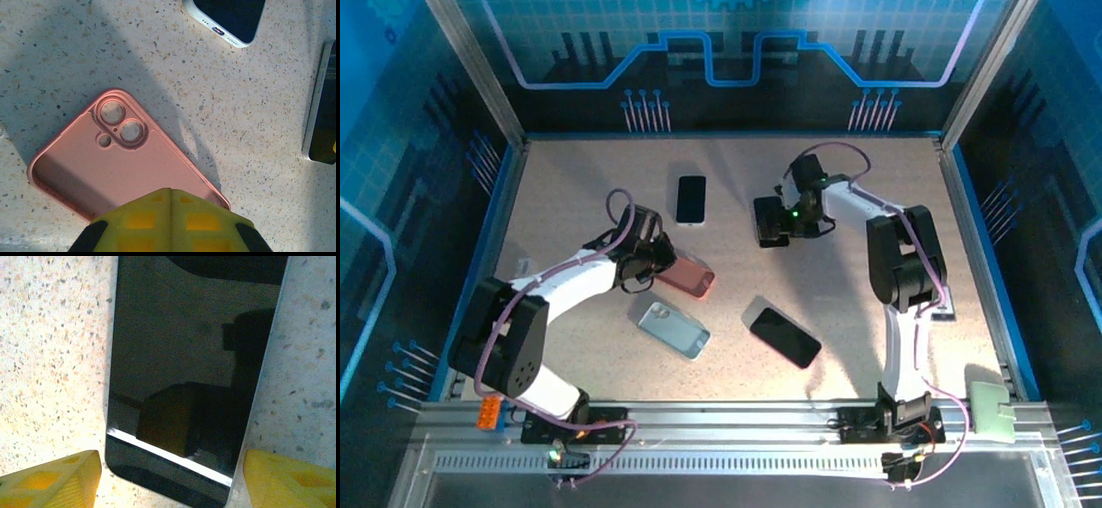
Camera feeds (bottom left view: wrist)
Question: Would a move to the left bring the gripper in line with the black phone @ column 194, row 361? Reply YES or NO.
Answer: NO

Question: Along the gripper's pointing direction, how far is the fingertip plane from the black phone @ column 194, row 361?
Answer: The black phone @ column 194, row 361: 22 mm.

